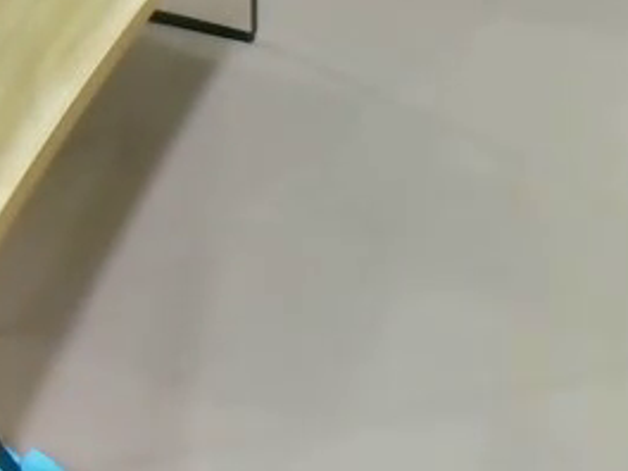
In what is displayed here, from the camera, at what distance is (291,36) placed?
72.1 centimetres

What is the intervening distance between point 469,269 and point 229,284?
0.163 metres

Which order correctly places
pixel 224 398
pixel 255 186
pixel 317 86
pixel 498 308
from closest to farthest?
1. pixel 224 398
2. pixel 498 308
3. pixel 255 186
4. pixel 317 86

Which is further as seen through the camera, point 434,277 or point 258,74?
point 258,74

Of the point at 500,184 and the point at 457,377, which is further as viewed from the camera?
the point at 500,184

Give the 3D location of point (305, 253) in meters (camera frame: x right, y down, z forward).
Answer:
(-0.006, 0.012, 0.587)

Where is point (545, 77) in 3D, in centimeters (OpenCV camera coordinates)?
(19.3, -13.7, 70.6)

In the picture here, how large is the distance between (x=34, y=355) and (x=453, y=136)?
1.137 ft

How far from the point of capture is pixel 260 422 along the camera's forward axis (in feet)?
1.681

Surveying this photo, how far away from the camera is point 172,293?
0.565 metres

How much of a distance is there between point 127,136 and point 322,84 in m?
0.159

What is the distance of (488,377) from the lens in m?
0.534

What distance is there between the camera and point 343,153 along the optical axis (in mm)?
643

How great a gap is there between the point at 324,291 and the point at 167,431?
0.140 meters

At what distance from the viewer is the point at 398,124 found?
0.663 m

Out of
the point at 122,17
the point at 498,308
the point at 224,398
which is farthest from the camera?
the point at 498,308

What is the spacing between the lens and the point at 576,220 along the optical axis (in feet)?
2.013

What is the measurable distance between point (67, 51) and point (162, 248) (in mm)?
170

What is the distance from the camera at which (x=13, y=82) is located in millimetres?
450

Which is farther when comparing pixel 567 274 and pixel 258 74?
pixel 258 74

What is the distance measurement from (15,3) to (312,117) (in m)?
0.254

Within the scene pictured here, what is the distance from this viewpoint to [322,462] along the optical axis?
49.7cm

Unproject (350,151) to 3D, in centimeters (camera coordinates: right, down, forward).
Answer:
(2.7, -6.3, 64.3)
